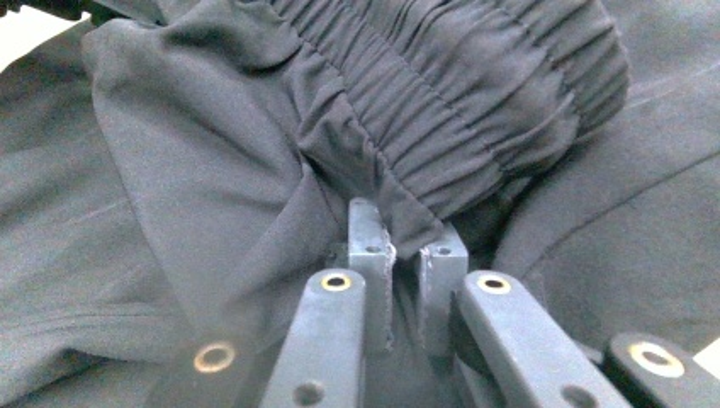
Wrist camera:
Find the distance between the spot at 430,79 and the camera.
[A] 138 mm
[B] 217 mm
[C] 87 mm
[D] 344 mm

[C] 87 mm

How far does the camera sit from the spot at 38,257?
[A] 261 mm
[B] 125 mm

[B] 125 mm

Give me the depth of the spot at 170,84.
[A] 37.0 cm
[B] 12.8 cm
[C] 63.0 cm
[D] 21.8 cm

[B] 12.8 cm

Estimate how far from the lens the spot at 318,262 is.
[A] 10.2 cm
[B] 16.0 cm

[A] 10.2 cm

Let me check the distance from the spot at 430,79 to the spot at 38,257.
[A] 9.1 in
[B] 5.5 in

[B] 5.5 in

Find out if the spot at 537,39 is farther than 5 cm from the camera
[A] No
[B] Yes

[B] Yes

